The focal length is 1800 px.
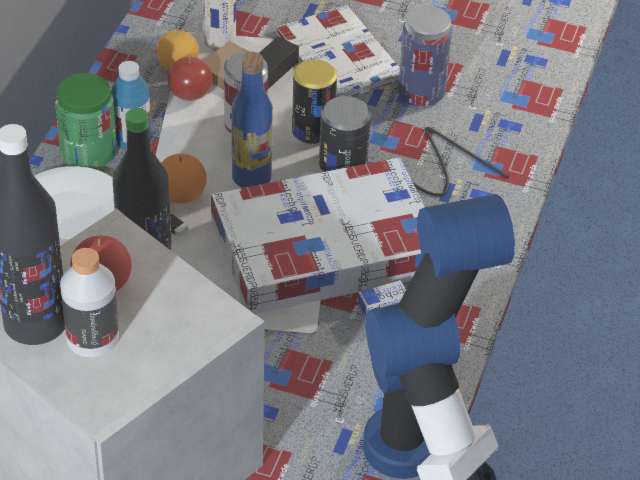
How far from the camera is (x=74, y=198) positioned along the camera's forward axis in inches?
104.82

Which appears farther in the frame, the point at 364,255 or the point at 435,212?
the point at 364,255

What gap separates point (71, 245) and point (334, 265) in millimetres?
445

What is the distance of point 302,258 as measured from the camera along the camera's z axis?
252.0 cm

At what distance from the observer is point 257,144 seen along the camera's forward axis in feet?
8.615

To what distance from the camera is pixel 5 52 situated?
9.714 ft

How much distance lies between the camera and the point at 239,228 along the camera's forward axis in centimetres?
255.7

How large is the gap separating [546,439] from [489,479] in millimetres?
1400

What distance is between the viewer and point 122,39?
9.593 ft

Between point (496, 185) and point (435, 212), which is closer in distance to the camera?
point (435, 212)

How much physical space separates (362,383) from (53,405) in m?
0.540

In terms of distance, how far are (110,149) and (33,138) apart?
1.689 feet

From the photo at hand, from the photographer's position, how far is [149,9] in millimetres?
2979

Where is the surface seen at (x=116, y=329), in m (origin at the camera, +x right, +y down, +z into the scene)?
(-0.237, 0.104, 2.088)

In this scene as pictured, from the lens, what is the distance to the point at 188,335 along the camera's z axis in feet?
6.943

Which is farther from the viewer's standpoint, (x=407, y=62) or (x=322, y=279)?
(x=407, y=62)

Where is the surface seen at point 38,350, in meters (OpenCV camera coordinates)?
(-0.328, 0.129, 2.093)
